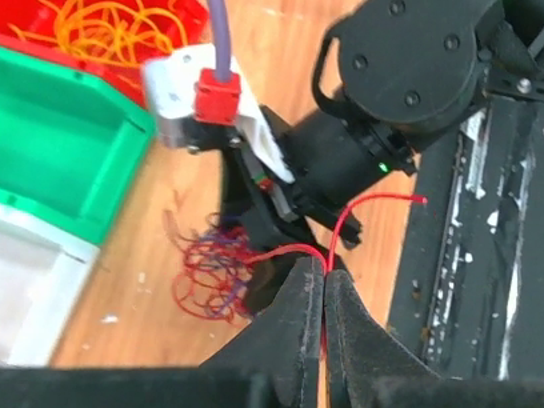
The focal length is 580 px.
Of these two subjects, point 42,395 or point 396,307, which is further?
point 396,307

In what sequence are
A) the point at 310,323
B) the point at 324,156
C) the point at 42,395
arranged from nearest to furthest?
1. the point at 42,395
2. the point at 310,323
3. the point at 324,156

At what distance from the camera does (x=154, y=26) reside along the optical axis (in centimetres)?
53.4

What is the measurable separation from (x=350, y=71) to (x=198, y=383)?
217 mm

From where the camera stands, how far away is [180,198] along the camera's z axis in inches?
20.68

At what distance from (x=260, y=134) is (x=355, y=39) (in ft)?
0.239

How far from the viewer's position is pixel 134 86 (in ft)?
1.681

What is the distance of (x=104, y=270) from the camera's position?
50.8cm

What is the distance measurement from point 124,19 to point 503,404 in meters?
0.572

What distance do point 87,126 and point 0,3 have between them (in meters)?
0.129

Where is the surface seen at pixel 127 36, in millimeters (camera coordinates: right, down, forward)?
(-131, -153, 540)

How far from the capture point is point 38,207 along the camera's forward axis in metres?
0.447

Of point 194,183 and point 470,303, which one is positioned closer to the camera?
point 470,303

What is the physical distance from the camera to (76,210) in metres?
0.521

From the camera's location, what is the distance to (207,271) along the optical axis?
48.9 centimetres

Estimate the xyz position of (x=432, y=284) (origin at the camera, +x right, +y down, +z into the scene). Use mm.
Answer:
(141, 71, 494)

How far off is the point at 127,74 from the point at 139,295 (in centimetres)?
19.5

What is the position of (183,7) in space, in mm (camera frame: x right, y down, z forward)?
(-79, -179, 534)

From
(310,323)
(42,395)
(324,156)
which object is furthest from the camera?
(324,156)

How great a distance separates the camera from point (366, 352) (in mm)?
87

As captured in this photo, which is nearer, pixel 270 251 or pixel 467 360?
pixel 270 251

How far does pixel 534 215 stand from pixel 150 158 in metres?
0.354

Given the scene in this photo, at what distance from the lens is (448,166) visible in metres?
0.530
